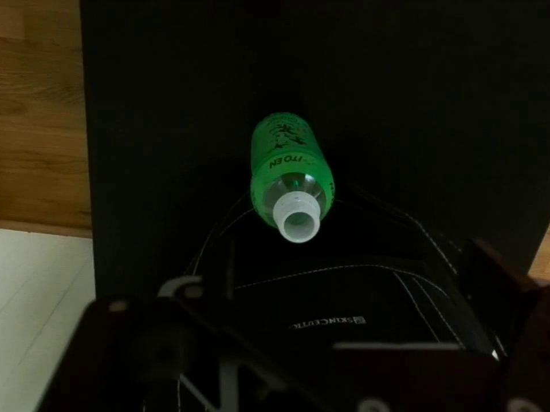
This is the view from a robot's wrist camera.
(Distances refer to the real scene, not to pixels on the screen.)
Give me the direct distance from pixel [549, 393] to pixel [326, 389].
38 millimetres
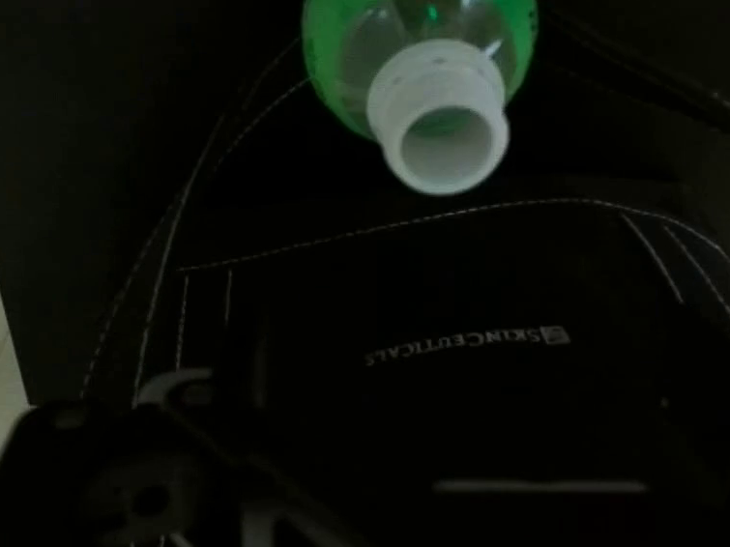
Give me the direct distance from pixel [10, 151] to pixel [628, 29].
353 millimetres
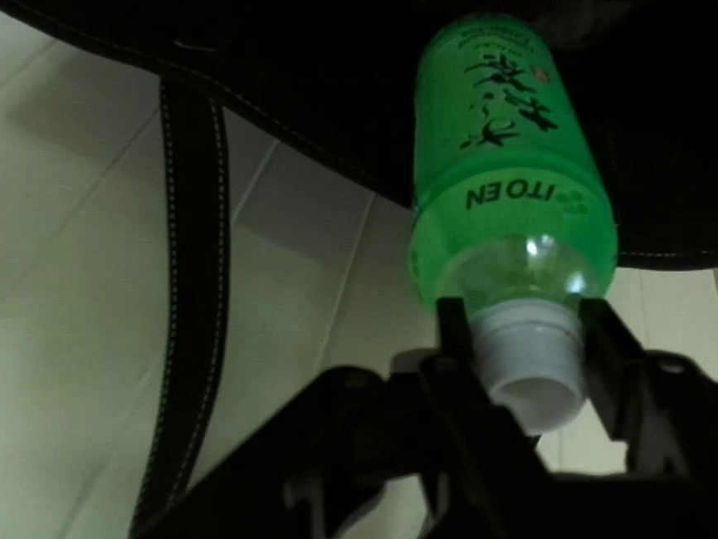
Give me the direct distance from pixel [437, 306] to pixel [109, 207].
305 millimetres
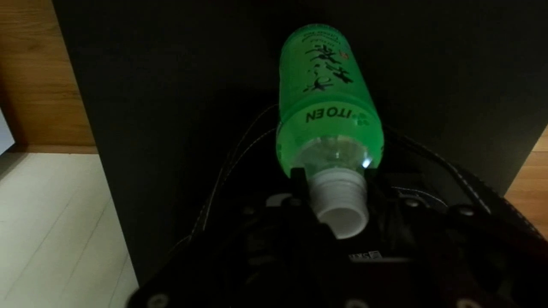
Give me the direct distance from pixel [393, 201] to pixel [50, 246].
692 millimetres
